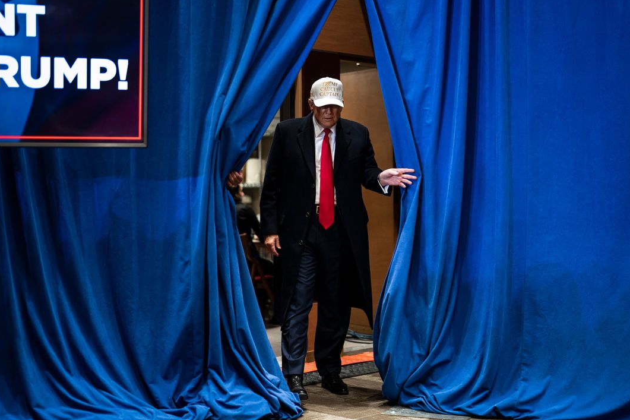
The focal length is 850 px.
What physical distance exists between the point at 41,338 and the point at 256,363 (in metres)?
0.91

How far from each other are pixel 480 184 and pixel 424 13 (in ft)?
2.81

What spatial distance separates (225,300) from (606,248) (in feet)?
5.39

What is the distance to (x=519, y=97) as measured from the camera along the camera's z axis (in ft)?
12.5

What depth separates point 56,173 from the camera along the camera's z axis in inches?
134

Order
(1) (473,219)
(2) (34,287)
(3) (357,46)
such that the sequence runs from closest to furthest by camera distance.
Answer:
(2) (34,287) → (1) (473,219) → (3) (357,46)

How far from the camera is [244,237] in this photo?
6148 millimetres

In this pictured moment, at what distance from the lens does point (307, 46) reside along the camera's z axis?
12.8 feet

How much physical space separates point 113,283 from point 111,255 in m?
0.11

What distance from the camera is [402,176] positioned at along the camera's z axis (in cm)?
399

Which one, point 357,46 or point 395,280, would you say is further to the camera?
point 357,46

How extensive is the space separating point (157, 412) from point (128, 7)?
1.61 m

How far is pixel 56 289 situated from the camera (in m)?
3.40

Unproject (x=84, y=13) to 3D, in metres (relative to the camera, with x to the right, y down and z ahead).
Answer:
(-0.88, -0.75, 3.22)

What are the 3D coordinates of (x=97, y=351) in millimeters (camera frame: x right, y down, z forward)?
(-887, 579, 3481)

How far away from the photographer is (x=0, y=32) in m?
3.09

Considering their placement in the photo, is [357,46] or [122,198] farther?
[357,46]

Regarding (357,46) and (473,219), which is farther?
(357,46)

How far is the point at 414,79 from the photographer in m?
4.02

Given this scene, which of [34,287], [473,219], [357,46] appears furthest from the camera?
[357,46]

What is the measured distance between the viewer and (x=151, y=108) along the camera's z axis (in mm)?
3620

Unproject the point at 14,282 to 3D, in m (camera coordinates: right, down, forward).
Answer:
(-1.16, 0.28, 3.29)

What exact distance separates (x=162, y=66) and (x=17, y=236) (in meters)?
0.93
